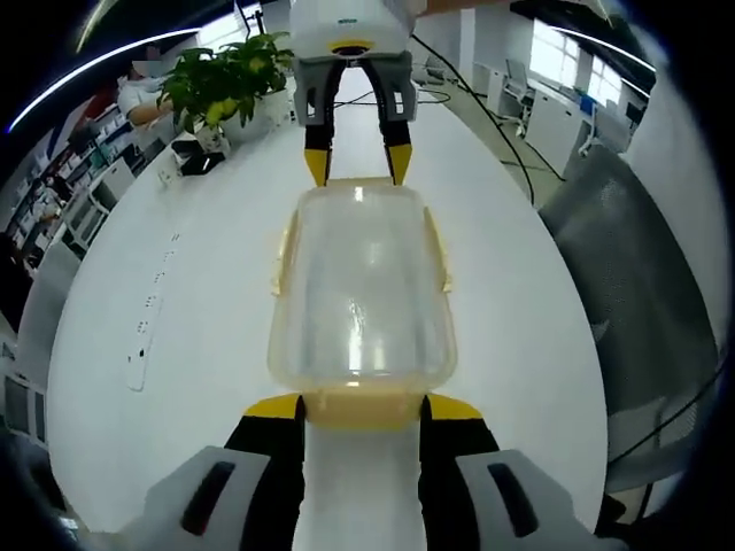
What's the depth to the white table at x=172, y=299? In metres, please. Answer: 0.258 m.
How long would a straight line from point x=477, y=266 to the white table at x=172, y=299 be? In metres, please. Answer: 0.393 m.
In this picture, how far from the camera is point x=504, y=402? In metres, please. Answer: 0.176 m.
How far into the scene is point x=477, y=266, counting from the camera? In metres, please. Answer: 0.255 m.
